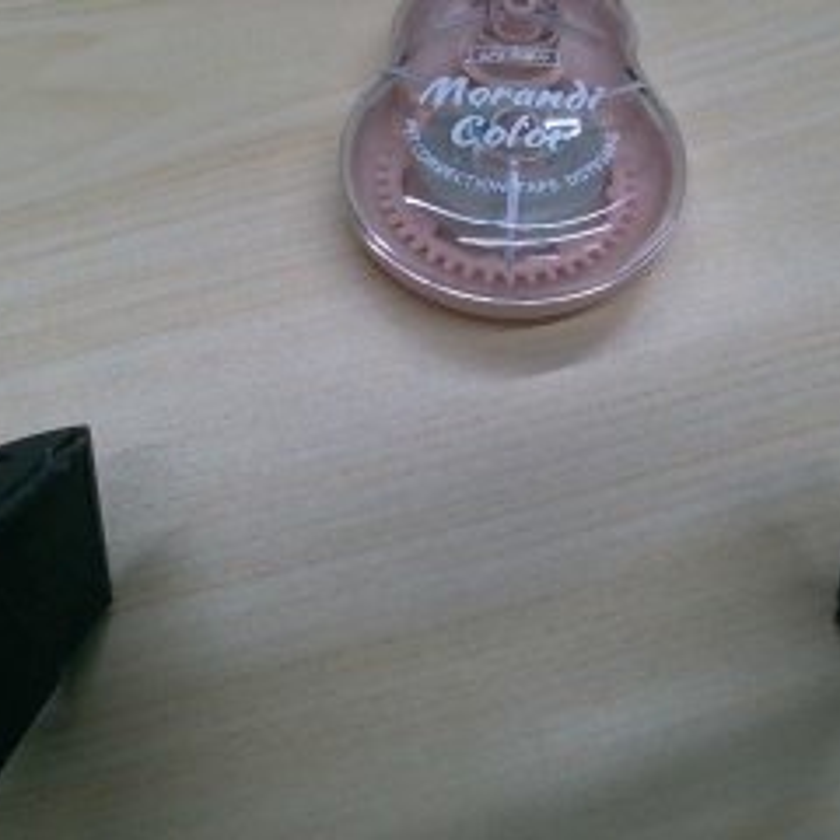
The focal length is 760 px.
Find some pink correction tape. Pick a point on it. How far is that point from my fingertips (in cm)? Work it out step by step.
Where the fingertips would meet: pixel (471, 470), depth ≈ 11.4 cm
Pink correction tape: pixel (512, 138), depth ≈ 10.9 cm
Ahead = object depth − fingertip depth = 10.9 − 11.4 = -0.5 cm
Right of the fingertips ≈ 0.6 cm
Down from the fingertips ≈ -4.8 cm
Distance = √(ahead² + right² + down²) = √((-0.5)² + 0.6² + (-4.8)²) = 4.9 cm
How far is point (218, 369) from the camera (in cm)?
11.2
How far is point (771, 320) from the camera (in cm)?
11.5
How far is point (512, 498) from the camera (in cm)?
10.3
